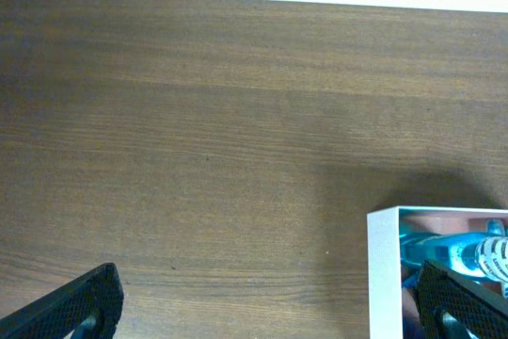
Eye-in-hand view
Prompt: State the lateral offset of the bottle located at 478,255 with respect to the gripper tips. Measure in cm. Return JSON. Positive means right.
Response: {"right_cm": 16.1}

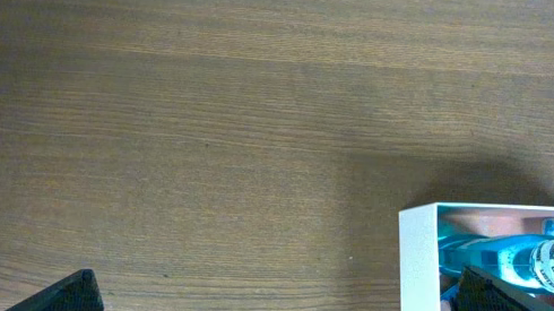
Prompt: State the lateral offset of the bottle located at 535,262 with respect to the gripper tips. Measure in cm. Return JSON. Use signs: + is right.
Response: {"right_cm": 16.3}

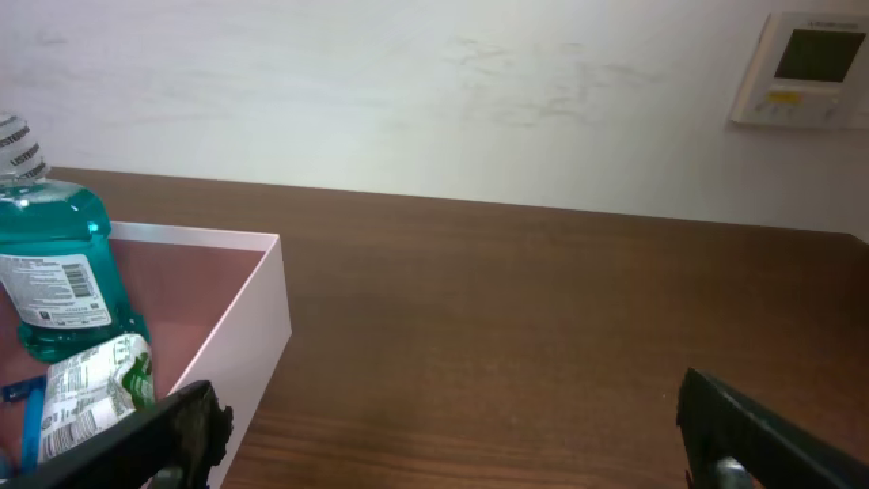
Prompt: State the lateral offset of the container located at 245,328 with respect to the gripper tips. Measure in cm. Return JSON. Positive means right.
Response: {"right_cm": -11.2}

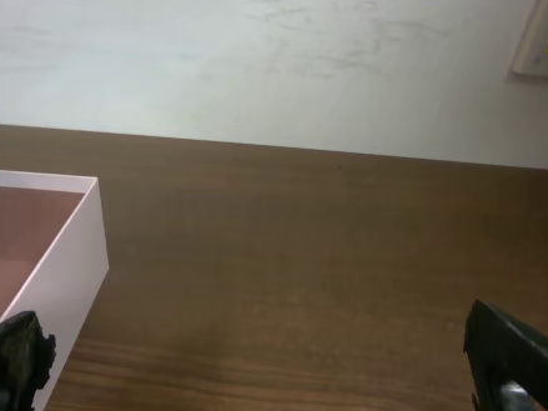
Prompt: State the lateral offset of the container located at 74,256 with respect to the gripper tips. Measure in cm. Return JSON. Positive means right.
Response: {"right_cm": -11.3}

